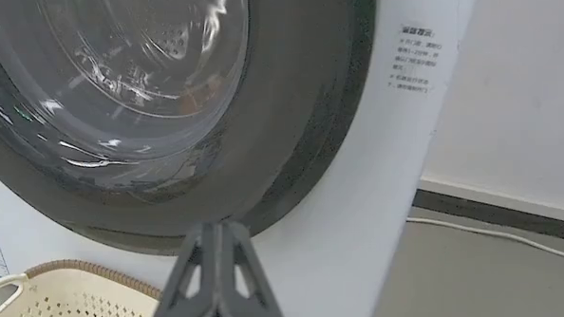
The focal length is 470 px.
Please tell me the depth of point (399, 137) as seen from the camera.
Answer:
39.6 centimetres
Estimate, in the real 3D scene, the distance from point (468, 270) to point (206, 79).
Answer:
65.9 centimetres
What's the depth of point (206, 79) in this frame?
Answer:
44.2 centimetres
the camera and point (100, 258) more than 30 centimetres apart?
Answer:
yes
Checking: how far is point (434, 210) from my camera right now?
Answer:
102.5 centimetres
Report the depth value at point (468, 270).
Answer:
88.0 centimetres
